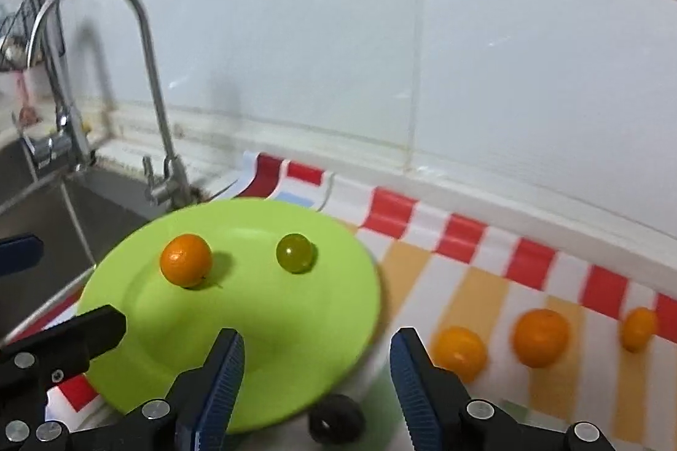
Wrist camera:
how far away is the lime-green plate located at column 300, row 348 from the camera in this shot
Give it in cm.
22.7

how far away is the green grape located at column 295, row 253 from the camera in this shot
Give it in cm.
27.6

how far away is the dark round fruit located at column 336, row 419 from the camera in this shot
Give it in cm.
17.4

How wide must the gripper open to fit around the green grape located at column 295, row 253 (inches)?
1.3

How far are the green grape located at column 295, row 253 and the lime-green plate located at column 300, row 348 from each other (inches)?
3.0

